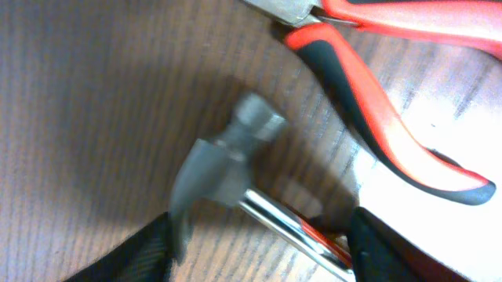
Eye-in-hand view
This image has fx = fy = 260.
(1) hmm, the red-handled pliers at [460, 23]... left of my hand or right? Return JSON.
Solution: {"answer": "right"}
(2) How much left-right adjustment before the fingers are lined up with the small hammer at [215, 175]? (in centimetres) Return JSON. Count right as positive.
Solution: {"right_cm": -1.1}
